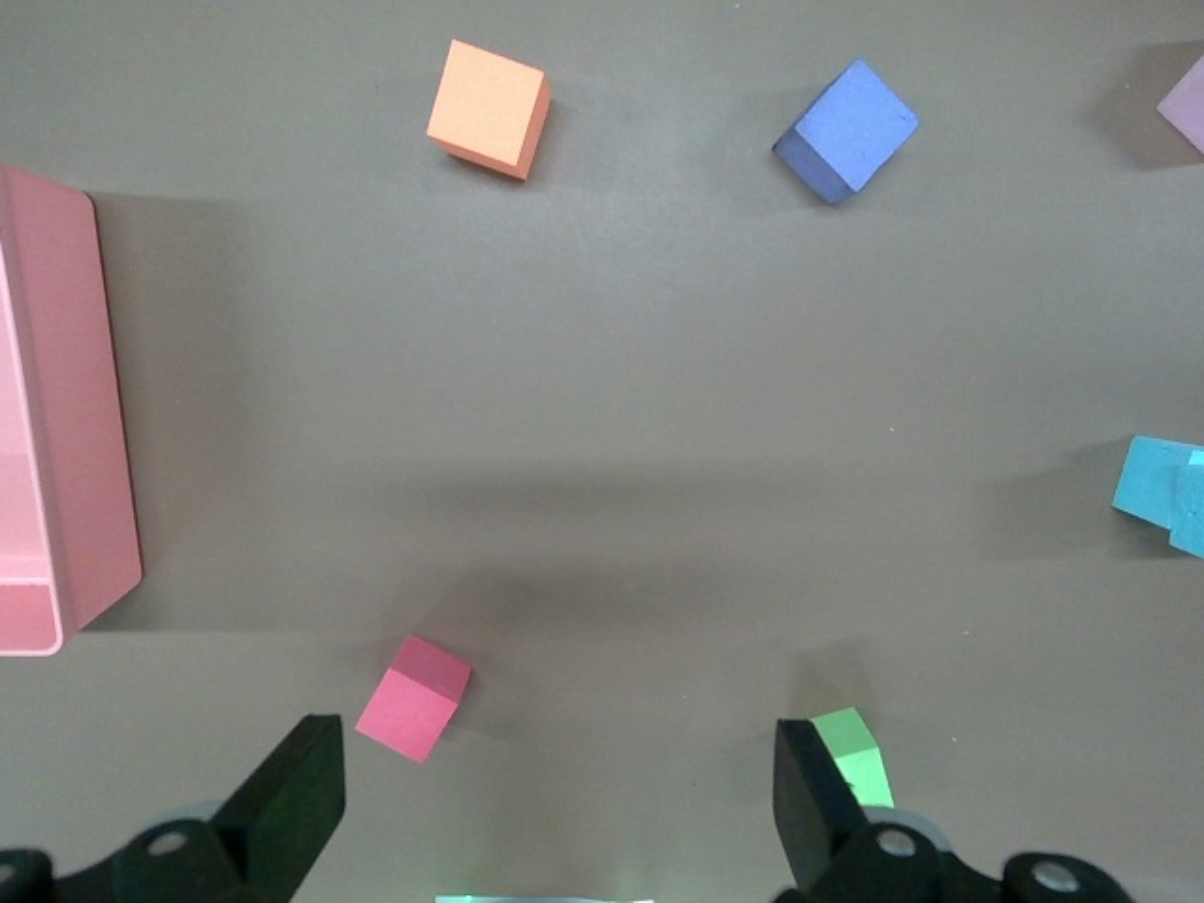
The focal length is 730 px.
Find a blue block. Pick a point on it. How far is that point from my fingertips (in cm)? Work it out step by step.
Where the fingertips would meet: at (562, 735), depth ~ 16.4 cm
Blue block: at (1142, 497), depth ~ 55.0 cm
Ahead = object depth - fingertip depth = 55.0 - 16.4 = 38.6 cm
Right of the fingertips ~ 41.8 cm
Down from the fingertips ~ -3.3 cm
Straight-line distance = sqrt(ahead**2 + right**2 + down**2) = sqrt(38.6**2 + 41.8**2 + (-3.3)**2) = 57.0 cm
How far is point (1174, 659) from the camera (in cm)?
60.7
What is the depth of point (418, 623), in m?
0.59
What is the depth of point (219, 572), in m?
0.58
